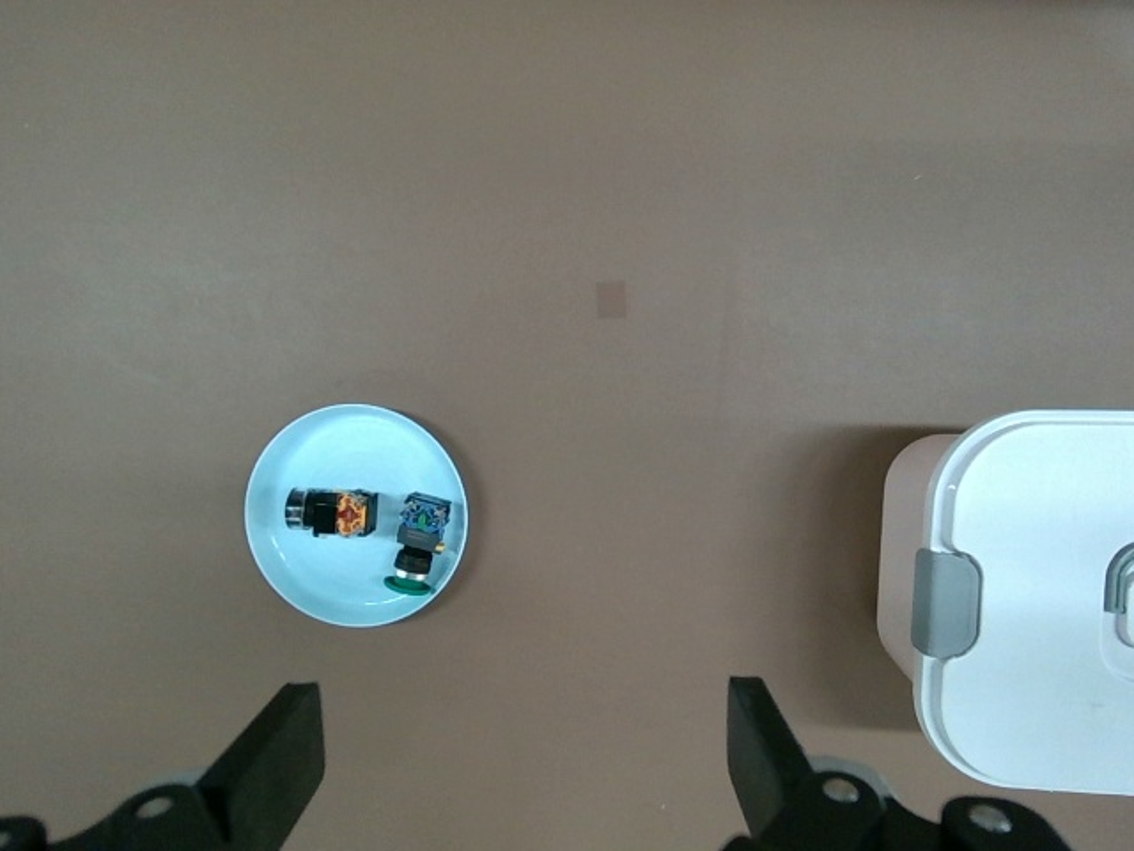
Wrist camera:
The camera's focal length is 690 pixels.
**Question:** Distance of the green-capped switch seen at [420, 538] relative to the orange switch seen at [333, 516]?
**Answer:** approximately 7.2 cm

**Question:** is the plate seen at [302, 569] thinner than 10 cm across
**Answer:** no

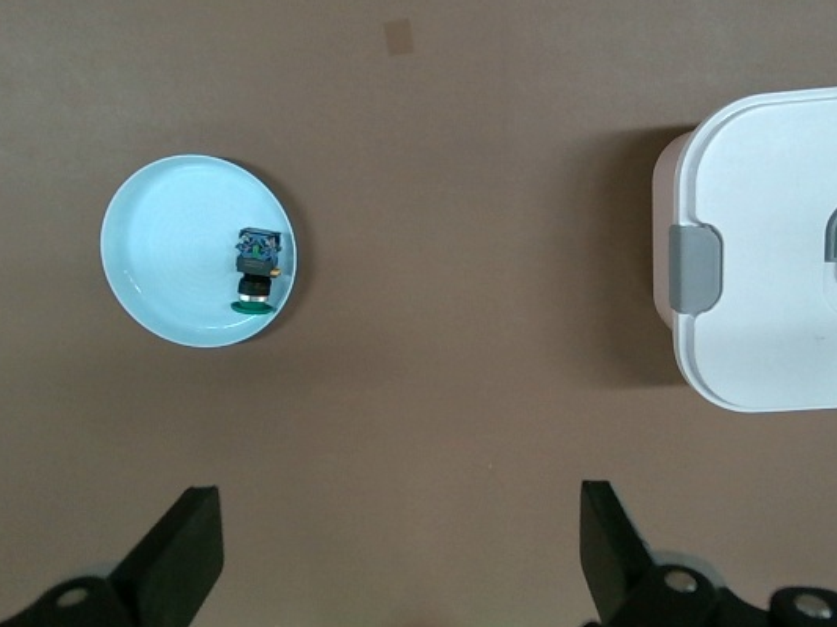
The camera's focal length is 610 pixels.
**Question:** Distance of the switch seen at [258, 266] relative to the plate seen at [173, 275]?
**Answer:** approximately 9.8 cm

